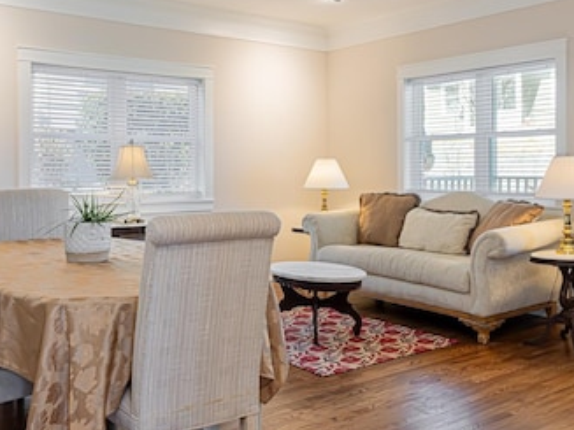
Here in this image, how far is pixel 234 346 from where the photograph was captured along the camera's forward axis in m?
2.22

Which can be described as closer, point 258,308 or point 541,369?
point 258,308

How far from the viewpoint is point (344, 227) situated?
589 centimetres

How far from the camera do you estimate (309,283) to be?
437cm

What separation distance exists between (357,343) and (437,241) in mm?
1224

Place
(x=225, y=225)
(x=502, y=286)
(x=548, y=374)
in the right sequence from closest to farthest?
(x=225, y=225) → (x=548, y=374) → (x=502, y=286)

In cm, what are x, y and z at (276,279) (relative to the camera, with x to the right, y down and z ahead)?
(-7, 45, 473)

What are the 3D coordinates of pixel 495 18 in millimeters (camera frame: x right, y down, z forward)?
(1676, -1576, 5374)

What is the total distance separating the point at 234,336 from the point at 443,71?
165 inches

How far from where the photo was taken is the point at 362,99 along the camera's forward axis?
6.65 metres

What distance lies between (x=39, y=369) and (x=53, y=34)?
3916mm

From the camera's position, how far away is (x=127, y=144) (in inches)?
230

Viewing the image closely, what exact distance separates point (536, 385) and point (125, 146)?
11.9 feet

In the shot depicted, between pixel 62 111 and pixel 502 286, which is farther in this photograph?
pixel 62 111

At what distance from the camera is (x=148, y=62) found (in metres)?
5.86

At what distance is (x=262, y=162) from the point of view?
6605 mm

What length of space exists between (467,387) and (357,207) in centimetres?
330

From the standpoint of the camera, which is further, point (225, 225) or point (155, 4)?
point (155, 4)

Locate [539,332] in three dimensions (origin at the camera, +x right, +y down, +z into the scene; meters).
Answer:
(1.76, 0.82, 4.68)

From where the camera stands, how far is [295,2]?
5.84 meters

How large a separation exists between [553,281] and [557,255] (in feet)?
2.15

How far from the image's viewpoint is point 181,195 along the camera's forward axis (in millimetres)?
6175

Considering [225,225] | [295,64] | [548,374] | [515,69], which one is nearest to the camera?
[225,225]
